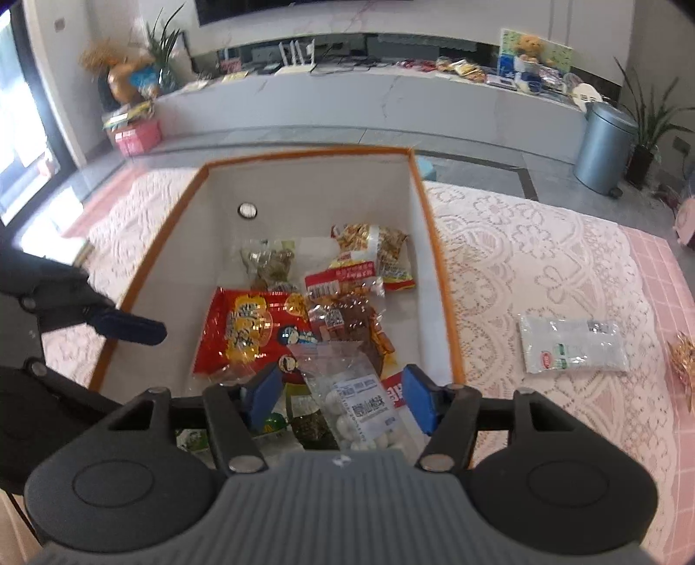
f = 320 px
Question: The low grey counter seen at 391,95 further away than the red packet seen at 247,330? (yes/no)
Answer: Yes

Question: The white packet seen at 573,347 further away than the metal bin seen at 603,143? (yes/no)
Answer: No

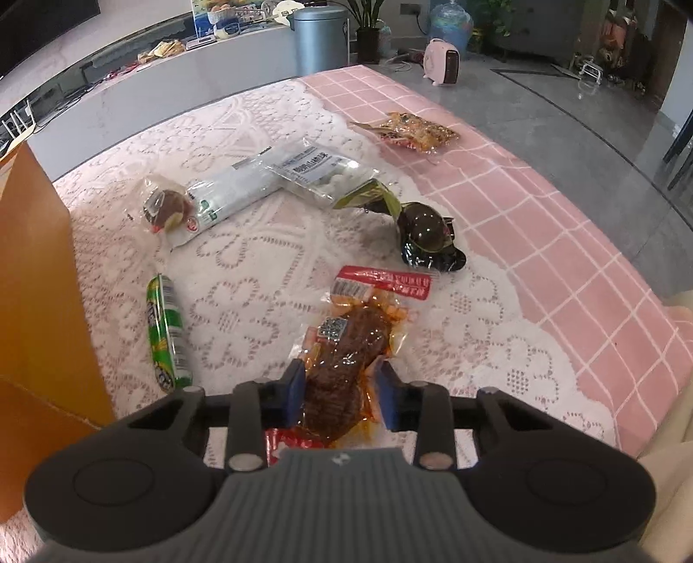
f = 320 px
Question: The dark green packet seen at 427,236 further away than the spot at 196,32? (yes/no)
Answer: No

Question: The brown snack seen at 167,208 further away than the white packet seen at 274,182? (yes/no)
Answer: No

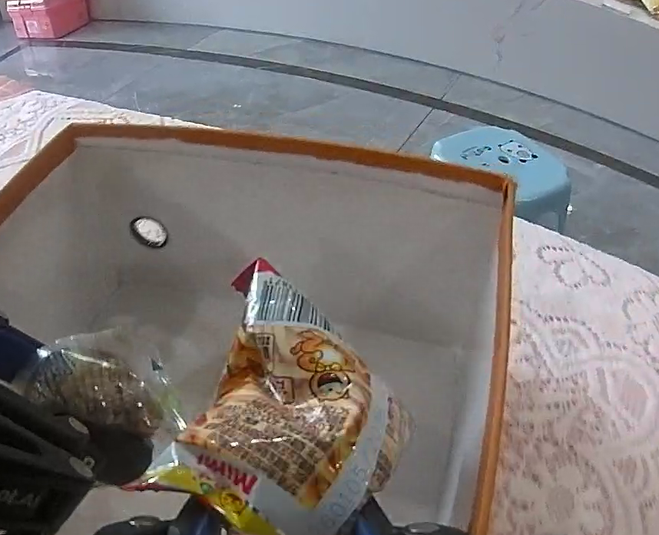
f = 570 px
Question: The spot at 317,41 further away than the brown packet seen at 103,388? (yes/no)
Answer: Yes

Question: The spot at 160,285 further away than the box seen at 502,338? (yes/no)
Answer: Yes

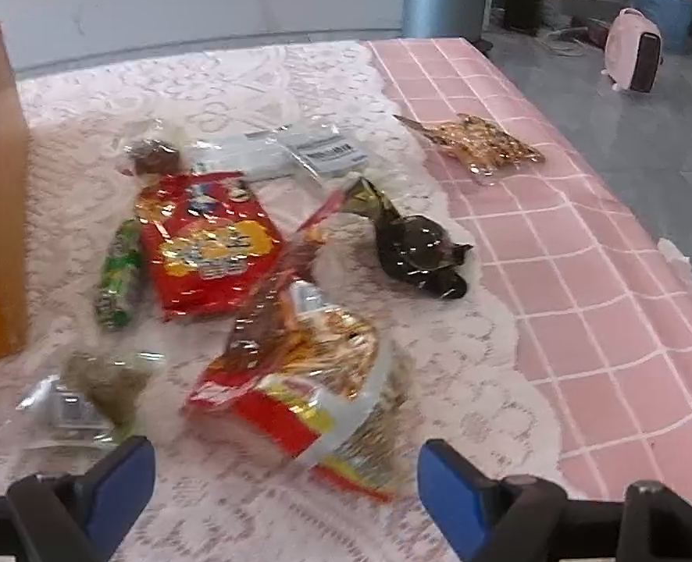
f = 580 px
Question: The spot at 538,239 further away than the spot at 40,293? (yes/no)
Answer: Yes

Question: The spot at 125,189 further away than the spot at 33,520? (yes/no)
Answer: Yes

